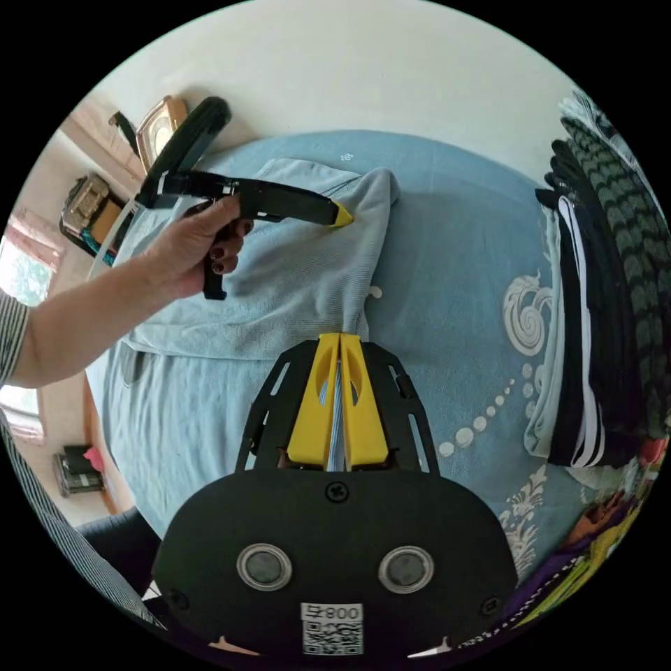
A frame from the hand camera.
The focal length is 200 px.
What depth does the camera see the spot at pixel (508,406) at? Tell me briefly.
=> From the lens, the spot at pixel (508,406) is about 17.2 centimetres away.
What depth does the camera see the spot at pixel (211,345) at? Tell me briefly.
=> From the lens, the spot at pixel (211,345) is about 26.6 centimetres away.
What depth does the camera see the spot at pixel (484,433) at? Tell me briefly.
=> From the lens, the spot at pixel (484,433) is about 17.6 centimetres away.
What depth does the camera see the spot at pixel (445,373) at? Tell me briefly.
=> From the lens, the spot at pixel (445,373) is about 20.1 centimetres away.
